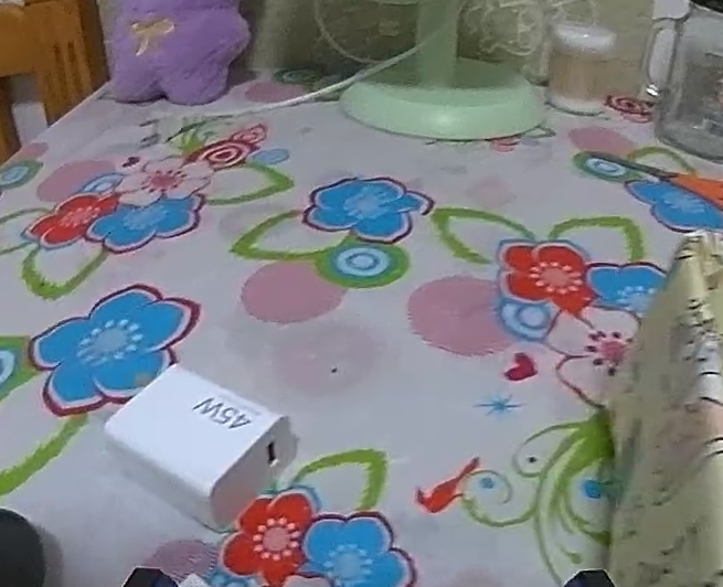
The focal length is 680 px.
the yellow cartoon-print box at 693,469 distance from viewpoint = 0.14 m
the spot at pixel 209,521 distance from viewpoint = 0.22 m
the spot at pixel 594,305 distance from viewpoint = 0.34 m
the cotton swab pot at 577,66 distance from viewpoint = 0.56 m
